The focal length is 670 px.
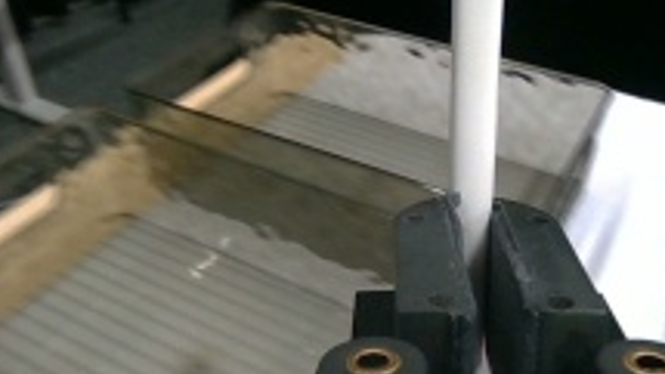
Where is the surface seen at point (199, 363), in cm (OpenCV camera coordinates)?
(-6.5, 8.8, 34.2)

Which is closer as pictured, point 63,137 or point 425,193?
point 425,193

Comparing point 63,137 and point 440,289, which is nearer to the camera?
point 440,289

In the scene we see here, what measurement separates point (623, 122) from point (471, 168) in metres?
0.461

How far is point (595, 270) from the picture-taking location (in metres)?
0.383

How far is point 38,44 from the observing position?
215.4 centimetres

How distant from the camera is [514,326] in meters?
0.081

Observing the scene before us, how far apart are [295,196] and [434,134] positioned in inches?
7.36

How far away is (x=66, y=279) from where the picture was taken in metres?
0.391

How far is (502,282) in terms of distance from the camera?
0.089 meters

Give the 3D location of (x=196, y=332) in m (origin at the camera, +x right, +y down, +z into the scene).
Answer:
(-0.070, 0.076, 0.358)

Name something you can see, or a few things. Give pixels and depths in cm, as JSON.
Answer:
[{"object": "chopstick", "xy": [484, 60], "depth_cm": 9.4}]

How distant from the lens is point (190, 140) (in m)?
0.392

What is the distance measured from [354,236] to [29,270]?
0.183 metres

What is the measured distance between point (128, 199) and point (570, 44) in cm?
66.9

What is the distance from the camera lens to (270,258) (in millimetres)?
384

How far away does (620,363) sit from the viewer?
0.220 feet

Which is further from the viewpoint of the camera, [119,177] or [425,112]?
[425,112]
